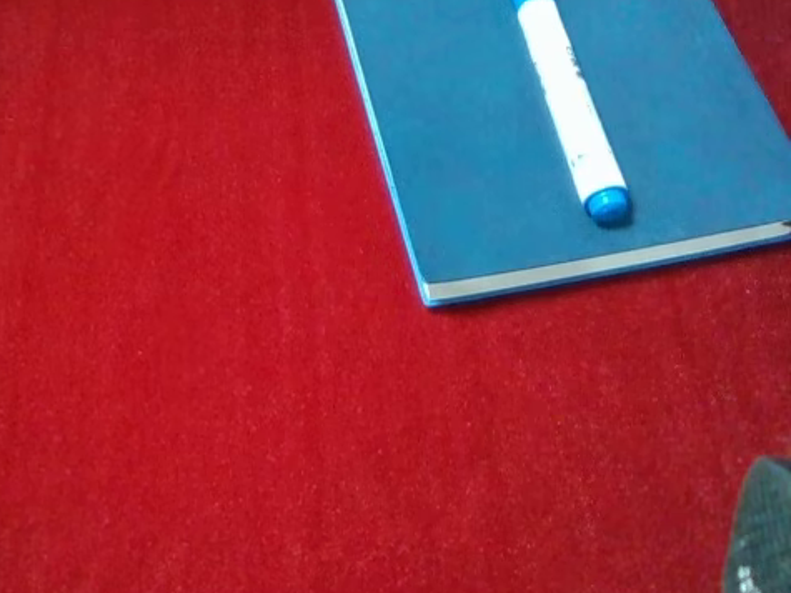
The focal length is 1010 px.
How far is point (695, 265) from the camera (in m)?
0.39
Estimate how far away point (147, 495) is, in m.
0.36
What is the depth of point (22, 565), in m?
0.35
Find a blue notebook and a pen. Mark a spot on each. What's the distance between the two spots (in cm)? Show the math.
Blue notebook: pixel (493, 220), depth ≈ 38.8 cm
Pen: pixel (588, 154), depth ≈ 38.3 cm
Offset in the image plane ≈ 4.2 cm
Depth offset = 38.8 - 38.3 = 0.5 cm
Distance = √(offset in the image plane² + depth offset²) = √(4.2² + 0.5²) = 4.2 cm
